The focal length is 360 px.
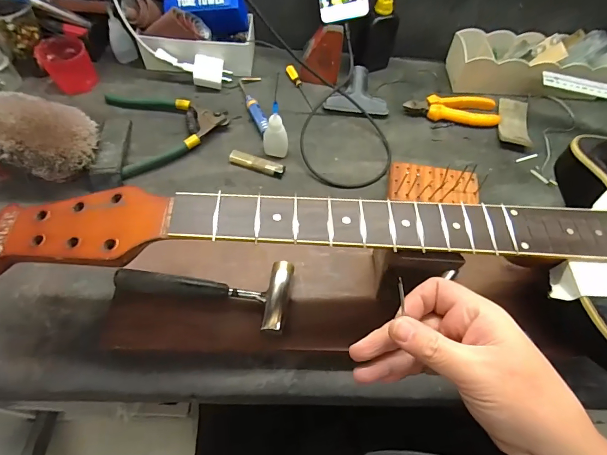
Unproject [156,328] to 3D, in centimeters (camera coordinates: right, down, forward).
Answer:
(-14.5, 10.1, 36.2)

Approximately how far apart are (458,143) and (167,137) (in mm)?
452

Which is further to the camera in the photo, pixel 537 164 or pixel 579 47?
pixel 579 47

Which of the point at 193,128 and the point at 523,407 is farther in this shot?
the point at 193,128

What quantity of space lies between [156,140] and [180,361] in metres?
0.335

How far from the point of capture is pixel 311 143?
568mm

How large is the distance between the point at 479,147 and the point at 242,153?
0.370 m

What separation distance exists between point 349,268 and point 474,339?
18.6 cm

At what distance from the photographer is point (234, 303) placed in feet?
1.232

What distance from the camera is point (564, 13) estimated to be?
63.7 cm

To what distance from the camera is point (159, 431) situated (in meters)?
1.078

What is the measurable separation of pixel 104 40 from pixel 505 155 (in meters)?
0.687

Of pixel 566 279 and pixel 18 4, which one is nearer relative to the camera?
pixel 566 279

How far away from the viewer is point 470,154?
22.27 inches

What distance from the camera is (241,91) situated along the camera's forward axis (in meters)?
0.616

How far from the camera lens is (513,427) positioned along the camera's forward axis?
0.215 m

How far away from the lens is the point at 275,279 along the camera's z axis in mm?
386

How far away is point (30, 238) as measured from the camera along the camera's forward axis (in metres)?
0.330

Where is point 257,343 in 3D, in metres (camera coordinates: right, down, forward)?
(-0.045, 0.119, 0.362)

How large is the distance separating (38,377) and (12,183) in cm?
27.7

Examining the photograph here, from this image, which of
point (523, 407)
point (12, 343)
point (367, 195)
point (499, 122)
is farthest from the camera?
point (499, 122)

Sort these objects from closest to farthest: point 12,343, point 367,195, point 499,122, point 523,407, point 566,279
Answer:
1. point 523,407
2. point 566,279
3. point 12,343
4. point 367,195
5. point 499,122

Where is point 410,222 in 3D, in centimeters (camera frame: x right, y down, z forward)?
(9.8, -0.4, 32.6)
